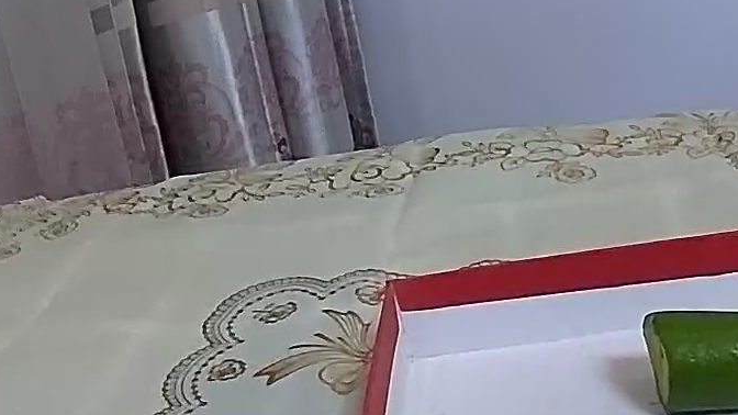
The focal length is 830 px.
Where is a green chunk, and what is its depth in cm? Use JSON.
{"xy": [706, 358], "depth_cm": 24.4}
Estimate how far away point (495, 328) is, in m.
0.32
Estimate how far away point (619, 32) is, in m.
1.16
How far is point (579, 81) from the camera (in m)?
1.22
